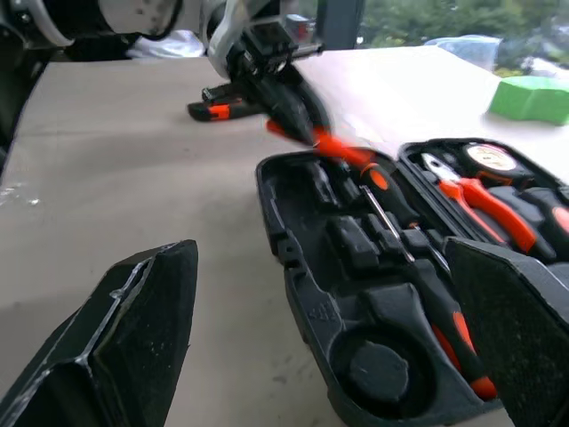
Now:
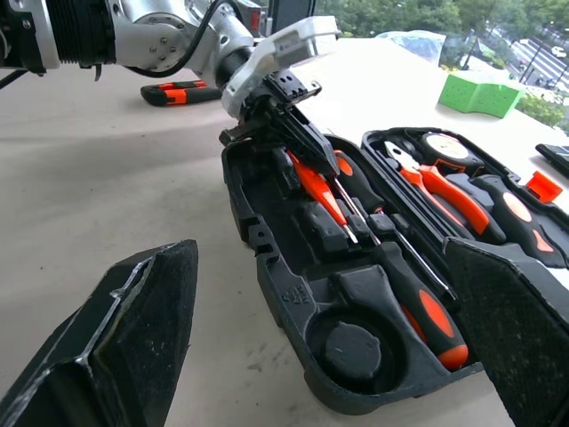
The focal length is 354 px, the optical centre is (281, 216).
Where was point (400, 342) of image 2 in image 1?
[429, 365]
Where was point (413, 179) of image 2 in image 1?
[452, 193]
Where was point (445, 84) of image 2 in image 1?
[496, 91]
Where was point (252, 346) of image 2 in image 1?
[277, 359]
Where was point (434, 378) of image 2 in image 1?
[464, 407]
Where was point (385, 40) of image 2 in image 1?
[434, 47]
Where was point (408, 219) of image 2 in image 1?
[443, 235]
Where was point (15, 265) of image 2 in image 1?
[68, 270]
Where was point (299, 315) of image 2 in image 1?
[323, 333]
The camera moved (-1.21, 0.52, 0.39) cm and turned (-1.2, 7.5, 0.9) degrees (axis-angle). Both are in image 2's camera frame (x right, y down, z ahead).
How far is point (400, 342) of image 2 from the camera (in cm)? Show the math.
In image 1: (429, 365)
Lens distortion: small
Corrected for the turn = (429, 365) rotated by (1.2, -7.5, -0.9) degrees = (378, 348)
Shift in x = 378 - 400 = -22 px
Pixels from centre = 378 - 281 = 97 px
Depth = (focal length * move right - pixels from centre * move ahead) / shift = (354 * (-1.21) - 97 * 0.39) / (-22) = (-428.34 - 37.83) / (-22) = -466.17 / (-22) = 21.2 cm
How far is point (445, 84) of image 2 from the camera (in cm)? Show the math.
In image 1: (496, 91)
Lens distortion: small
Corrected for the turn = (496, 91) rotated by (1.2, -7.5, -0.9) degrees = (436, 88)
Shift in x = 436 - 445 = -9 px, too small to triangulate
Depth: about 54.5 cm
